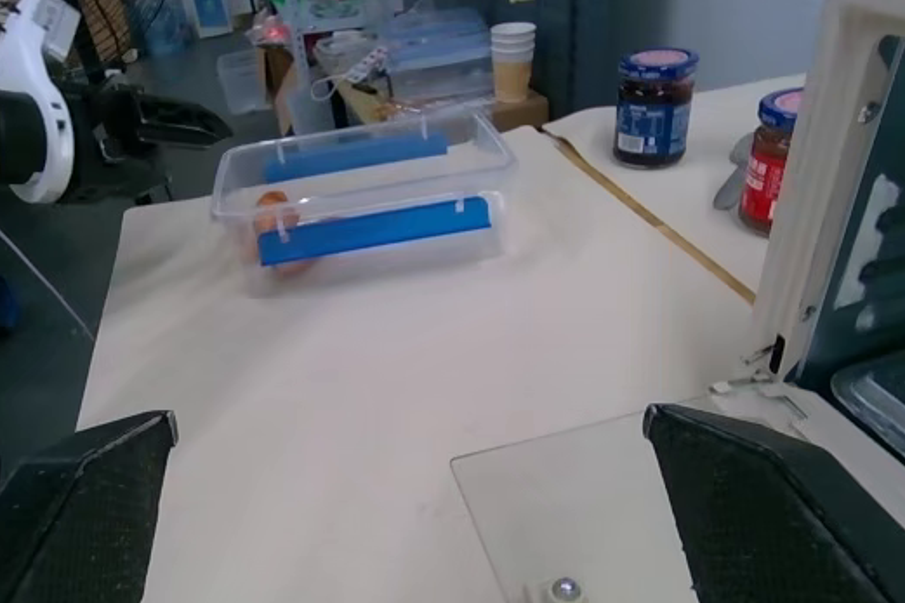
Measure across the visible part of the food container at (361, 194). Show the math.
True size: about 18.5 cm
Edge pixels: (215, 219), (511, 170)
Size in the image = sqrt((511 - 215)^2 + (219 - 170)^2) = 300 px
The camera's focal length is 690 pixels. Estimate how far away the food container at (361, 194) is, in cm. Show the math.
Depth = focal length * true size / size in the image = 690 * 18.5 / 300 = 42.5 cm
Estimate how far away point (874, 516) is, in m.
0.065
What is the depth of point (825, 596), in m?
0.064
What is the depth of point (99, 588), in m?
0.074
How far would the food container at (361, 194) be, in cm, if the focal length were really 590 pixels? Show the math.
Depth = focal length * true size / size in the image = 590 * 18.5 / 300 = 36.4 cm
